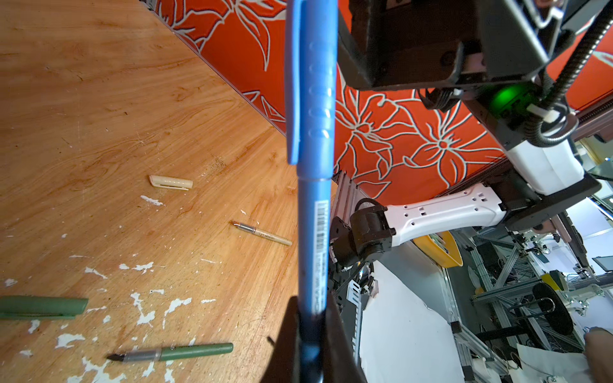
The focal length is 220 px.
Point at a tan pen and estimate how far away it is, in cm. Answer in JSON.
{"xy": [262, 234], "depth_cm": 39.4}
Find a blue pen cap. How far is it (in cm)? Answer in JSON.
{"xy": [312, 83], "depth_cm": 6.6}
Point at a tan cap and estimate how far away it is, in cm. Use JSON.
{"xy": [171, 183], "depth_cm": 33.7}
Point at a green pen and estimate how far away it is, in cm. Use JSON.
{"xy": [173, 354], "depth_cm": 23.6}
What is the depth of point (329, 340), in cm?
7.0
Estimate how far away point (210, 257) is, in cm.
32.3
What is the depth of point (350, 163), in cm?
72.4
